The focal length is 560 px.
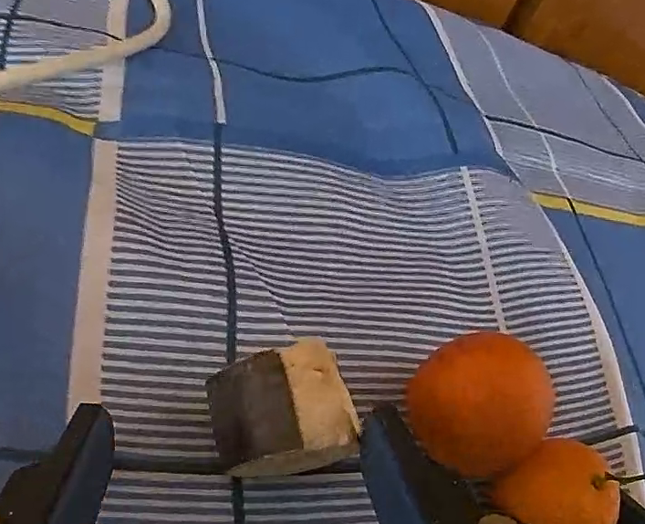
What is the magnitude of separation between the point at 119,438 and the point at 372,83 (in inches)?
6.67

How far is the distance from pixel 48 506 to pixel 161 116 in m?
0.135

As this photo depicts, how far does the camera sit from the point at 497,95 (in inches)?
10.79

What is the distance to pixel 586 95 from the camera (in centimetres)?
32.9

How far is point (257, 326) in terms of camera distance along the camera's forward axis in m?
0.149

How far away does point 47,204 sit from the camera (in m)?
0.142

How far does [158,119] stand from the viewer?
17.5cm

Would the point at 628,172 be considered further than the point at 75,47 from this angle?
Yes

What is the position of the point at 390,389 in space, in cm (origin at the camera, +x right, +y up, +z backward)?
(1.9, -3.5, -15.2)

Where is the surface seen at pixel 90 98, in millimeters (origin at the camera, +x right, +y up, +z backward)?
(-75, 55, -167)

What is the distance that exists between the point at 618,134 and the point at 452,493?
11.92 inches

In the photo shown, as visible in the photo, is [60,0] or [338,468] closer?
[338,468]

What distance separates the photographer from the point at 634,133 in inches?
12.79

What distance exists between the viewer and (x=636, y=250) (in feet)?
0.801

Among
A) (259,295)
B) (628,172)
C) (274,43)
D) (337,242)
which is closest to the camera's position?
(259,295)

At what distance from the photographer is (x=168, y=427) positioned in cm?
12.6

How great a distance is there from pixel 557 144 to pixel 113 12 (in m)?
0.222

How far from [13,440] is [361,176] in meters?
0.140

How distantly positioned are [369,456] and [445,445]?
0.094 ft

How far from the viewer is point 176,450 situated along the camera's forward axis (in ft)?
0.404

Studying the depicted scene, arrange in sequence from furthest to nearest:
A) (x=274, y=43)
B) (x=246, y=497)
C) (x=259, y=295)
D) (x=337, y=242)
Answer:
(x=274, y=43)
(x=337, y=242)
(x=259, y=295)
(x=246, y=497)

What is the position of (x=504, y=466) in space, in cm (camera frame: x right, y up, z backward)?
(4.7, -5.1, -13.1)

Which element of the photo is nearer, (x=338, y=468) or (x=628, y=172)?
(x=338, y=468)
